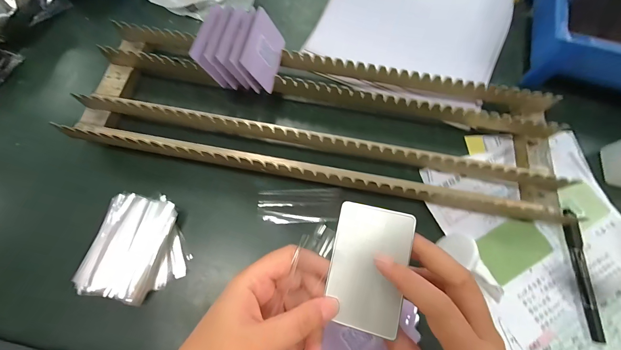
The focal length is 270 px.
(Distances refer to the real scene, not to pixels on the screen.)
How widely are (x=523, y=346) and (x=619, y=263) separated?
156 millimetres

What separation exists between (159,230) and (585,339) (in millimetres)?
456

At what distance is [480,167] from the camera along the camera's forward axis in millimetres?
300

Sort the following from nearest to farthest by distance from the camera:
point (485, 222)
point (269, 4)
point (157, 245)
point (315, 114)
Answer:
point (157, 245) → point (485, 222) → point (315, 114) → point (269, 4)

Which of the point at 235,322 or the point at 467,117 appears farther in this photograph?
the point at 467,117

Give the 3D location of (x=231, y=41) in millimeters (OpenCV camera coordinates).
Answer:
(-86, -145, 297)

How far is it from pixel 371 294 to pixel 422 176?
0.632 ft

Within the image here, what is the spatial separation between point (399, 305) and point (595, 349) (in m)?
0.26

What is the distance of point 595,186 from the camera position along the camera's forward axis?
0.34 m

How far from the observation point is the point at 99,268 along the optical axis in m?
0.26

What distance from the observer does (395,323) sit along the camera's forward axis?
0.18 m

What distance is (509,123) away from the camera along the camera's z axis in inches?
12.88

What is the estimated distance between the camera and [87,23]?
16.09 inches

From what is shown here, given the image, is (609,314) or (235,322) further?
(609,314)

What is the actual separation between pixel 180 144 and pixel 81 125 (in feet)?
0.43

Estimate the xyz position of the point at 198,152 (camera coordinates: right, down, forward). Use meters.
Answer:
(-0.119, -0.023, 0.289)

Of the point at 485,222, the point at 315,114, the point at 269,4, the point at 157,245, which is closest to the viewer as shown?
the point at 157,245

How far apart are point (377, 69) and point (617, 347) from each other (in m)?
0.39

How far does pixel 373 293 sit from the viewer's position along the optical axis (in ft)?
0.63

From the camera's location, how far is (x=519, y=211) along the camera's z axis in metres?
0.28

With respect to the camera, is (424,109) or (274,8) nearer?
(424,109)

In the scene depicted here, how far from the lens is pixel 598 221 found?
0.33 m

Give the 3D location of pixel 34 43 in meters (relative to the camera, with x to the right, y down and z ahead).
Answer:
(-0.390, -0.186, 0.385)
